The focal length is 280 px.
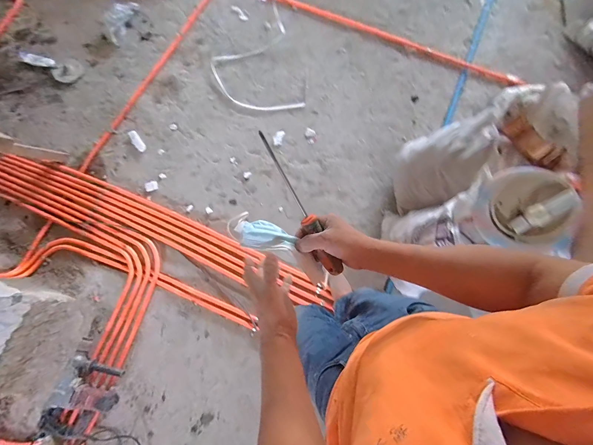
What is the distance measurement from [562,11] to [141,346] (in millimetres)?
2902

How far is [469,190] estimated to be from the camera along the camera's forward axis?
91.3 centimetres

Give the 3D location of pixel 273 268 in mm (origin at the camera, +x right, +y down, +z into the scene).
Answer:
(-34, 70, 418)

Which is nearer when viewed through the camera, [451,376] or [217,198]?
[451,376]

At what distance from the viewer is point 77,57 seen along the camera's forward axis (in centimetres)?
155.4

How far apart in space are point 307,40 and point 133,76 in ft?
3.249

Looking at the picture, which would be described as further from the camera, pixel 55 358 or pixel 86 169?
pixel 86 169

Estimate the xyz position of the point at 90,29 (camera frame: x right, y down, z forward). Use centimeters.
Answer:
(-115.8, -108.7, 156.1)

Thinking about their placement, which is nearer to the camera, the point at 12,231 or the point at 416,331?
the point at 416,331

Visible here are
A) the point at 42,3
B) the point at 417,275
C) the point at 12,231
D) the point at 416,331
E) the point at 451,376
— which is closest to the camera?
the point at 451,376

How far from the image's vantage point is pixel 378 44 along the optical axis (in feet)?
5.118

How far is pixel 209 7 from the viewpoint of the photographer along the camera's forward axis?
1.608 metres

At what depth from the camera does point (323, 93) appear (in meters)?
1.529

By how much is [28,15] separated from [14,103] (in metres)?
0.529

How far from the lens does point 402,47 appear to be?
5.048ft

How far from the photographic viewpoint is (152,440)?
1.212 meters

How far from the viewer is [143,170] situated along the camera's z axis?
1452 mm

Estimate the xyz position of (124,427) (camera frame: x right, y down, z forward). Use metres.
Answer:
(-0.747, 0.889, 1.203)

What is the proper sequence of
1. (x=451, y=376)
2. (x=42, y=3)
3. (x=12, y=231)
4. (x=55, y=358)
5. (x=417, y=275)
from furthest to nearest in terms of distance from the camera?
1. (x=42, y=3)
2. (x=12, y=231)
3. (x=55, y=358)
4. (x=417, y=275)
5. (x=451, y=376)

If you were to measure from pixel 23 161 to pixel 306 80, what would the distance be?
60.23 inches

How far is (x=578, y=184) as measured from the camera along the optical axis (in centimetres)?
84.5

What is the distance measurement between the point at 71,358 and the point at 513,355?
5.234ft

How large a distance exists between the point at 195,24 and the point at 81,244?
1.354 m
